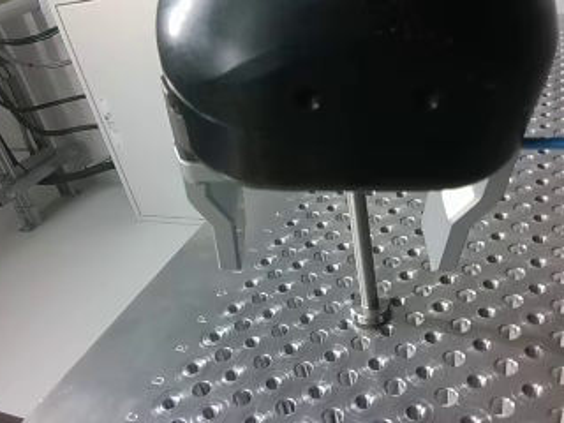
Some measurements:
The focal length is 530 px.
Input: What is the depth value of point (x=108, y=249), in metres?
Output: 1.71 m
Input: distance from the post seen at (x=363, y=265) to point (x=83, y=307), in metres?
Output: 1.39 m
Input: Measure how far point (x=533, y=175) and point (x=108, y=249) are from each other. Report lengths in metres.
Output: 1.56 m
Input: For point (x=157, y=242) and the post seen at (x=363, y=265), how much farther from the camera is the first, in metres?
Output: 1.46 m
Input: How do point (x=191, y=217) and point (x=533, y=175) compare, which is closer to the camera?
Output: Point (x=533, y=175)
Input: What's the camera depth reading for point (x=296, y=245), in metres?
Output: 0.31 m
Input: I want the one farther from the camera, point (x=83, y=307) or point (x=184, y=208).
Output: Point (x=184, y=208)
